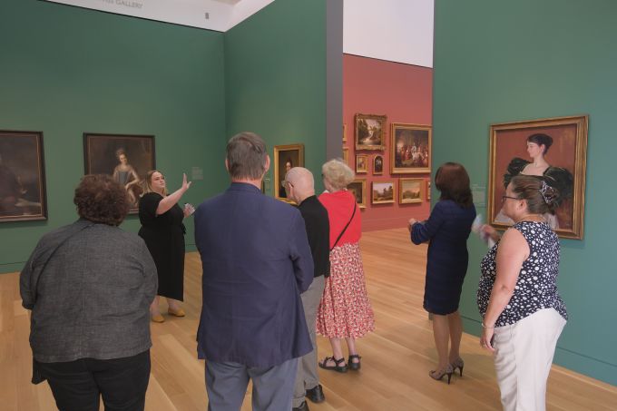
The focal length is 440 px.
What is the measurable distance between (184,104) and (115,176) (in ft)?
7.83

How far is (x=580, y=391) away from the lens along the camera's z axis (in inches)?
162

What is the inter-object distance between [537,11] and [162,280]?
5666mm

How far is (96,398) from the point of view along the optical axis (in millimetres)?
2381

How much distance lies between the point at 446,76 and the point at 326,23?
2712 mm

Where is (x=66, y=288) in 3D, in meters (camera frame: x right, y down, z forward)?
(-1.22, 0.42, 2.20)

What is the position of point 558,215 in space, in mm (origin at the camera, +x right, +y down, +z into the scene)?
(2576, 103, 4492)

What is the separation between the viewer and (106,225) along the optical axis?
2.38m

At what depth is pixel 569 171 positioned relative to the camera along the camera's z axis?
436 centimetres

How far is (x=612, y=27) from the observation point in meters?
4.06

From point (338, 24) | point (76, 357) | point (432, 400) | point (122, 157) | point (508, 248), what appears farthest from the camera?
point (122, 157)

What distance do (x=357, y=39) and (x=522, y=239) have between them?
1170 cm

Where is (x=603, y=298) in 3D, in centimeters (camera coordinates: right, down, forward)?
(288, 90, 425)

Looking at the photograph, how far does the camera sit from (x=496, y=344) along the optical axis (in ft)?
9.62

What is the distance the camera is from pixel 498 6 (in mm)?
4992

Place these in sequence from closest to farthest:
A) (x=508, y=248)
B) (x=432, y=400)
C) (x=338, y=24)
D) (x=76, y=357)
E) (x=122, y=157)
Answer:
(x=76, y=357) < (x=508, y=248) < (x=432, y=400) < (x=338, y=24) < (x=122, y=157)

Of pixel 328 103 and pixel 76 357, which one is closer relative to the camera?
pixel 76 357

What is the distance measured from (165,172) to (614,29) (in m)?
9.04

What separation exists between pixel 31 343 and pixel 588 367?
486 centimetres

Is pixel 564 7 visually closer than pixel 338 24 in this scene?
Yes

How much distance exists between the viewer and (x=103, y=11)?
943cm

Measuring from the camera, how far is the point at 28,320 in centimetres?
625

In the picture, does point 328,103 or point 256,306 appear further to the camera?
point 328,103
